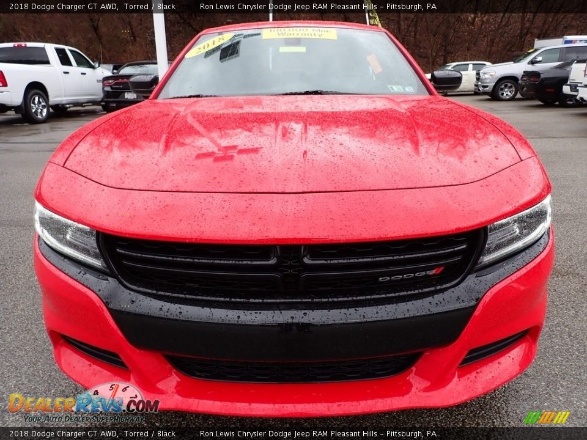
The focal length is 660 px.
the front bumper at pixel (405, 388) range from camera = 2.278 meters
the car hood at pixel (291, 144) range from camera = 2.479 meters
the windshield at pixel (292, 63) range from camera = 3.666 meters
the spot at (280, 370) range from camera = 2.285 meters
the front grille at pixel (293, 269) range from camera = 2.160 meters
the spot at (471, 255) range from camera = 2.248 meters
